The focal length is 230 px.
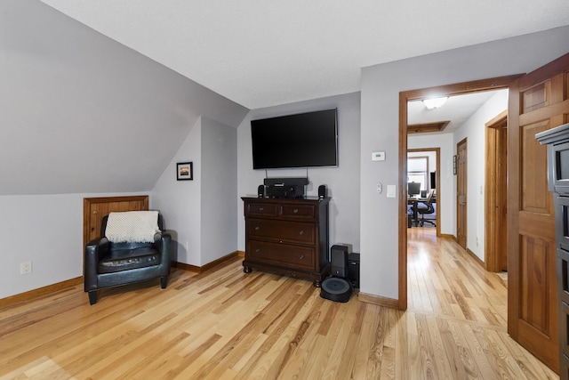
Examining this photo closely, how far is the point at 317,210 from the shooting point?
275 cm

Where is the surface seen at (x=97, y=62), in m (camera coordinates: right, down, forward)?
(-1.56, -1.06, 1.94)

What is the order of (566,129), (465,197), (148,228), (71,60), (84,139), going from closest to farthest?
(566,129)
(71,60)
(84,139)
(148,228)
(465,197)

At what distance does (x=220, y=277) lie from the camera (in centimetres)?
303

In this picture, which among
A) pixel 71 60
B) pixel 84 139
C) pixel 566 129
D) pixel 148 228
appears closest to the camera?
pixel 566 129

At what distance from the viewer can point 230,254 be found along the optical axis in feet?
12.2

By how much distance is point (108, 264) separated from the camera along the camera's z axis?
2.39 meters

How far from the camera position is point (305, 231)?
9.20 feet

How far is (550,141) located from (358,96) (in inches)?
85.9

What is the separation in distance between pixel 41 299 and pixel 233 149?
2.81 meters

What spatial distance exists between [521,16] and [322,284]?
2.74 metres

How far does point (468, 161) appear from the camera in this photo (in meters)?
4.07

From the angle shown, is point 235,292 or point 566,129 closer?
point 566,129

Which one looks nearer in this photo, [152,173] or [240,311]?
[240,311]

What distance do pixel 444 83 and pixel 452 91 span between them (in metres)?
0.10

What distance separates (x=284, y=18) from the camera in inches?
64.7

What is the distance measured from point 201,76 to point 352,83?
67.8 inches

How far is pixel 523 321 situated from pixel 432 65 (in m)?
2.17

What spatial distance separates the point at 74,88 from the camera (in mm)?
1982

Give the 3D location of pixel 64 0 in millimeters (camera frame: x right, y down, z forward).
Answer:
(-1376, -1184, 1460)

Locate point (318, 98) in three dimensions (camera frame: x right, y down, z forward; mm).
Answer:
(472, -1264, 3223)

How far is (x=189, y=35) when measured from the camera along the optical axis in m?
1.82

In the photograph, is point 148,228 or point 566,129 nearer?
point 566,129
